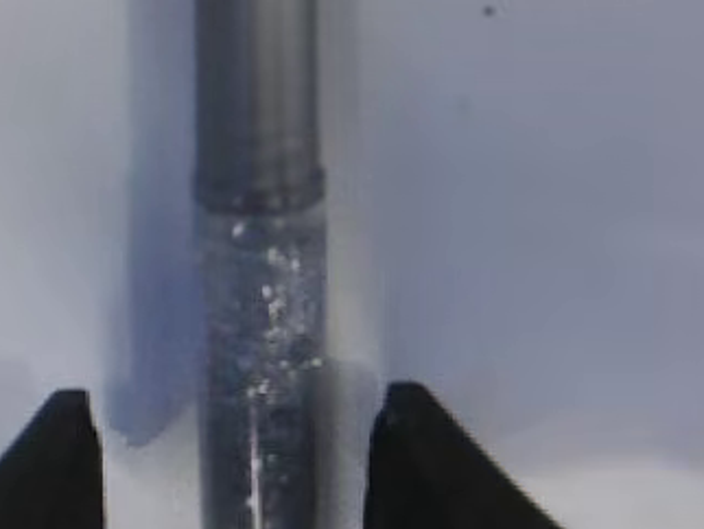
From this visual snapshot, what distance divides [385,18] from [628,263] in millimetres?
37

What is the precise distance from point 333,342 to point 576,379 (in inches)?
1.07

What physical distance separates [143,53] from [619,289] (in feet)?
0.189

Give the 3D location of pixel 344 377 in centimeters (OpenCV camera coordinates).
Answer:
(-0.1, 1.3, 12.6)

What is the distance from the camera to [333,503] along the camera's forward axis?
132 mm

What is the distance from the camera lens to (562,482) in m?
0.129

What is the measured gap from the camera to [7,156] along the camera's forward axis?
12.0cm

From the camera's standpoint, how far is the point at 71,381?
12.9 cm

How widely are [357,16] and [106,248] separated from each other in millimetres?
40

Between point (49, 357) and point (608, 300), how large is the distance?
65mm

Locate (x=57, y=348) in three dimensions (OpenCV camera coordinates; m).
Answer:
(-0.036, 0.010, 0.128)

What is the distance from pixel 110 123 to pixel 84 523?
0.043 metres

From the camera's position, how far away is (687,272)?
0.119 metres

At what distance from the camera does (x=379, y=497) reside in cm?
11.2

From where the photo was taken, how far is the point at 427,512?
3.71 inches

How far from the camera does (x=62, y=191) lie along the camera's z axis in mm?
121

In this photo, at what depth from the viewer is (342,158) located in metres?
0.117

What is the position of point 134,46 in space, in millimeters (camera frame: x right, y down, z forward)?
(-24, -24, 115)
